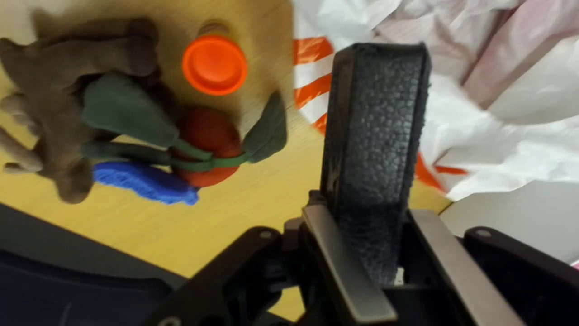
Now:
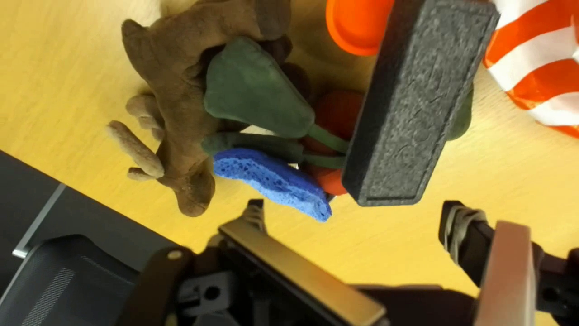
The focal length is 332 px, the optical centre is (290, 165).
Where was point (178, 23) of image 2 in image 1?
[56, 56]
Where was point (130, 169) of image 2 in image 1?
[7, 164]
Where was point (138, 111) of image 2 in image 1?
[12, 110]
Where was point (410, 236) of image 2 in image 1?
[268, 214]
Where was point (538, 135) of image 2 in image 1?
hidden
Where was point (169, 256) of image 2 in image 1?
on the gripper
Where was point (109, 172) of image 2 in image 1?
out of view
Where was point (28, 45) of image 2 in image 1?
out of view
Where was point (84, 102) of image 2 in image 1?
out of view
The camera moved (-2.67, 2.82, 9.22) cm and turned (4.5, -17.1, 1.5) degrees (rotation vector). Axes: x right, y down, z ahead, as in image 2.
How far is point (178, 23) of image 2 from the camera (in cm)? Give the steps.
In image 1: (56, 56)
Lens distortion: small
Corrected for the turn = (56, 56) rotated by (-4.5, 17.1, -1.5) degrees = (183, 101)
Parallax in y = 101 - 23 = 78 px
Pixels from centre = 101 - 165 = -64 px
Depth = (focal length × move down - pixels from centre × move ahead) / parallax = (332 × 2.82 - (-64) × 9.22) / 78 = (936.24 - (-590.08)) / 78 = 1526.32 / 78 = 19.6 cm
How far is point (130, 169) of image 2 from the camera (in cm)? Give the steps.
In image 1: (7, 164)
Lens distortion: small
Corrected for the turn = (7, 164) rotated by (-4.5, 17.1, -1.5) degrees = (146, 193)
Parallax in y = 193 - 169 = 24 px
Pixels from centre = 193 - 165 = 28 px
Depth = (focal length × move down - pixels from centre × move ahead) / parallax = (332 × 2.82 - 28 × 9.22) / 24 = (936.24 - 258.16) / 24 = 678.08 / 24 = 28.3 cm
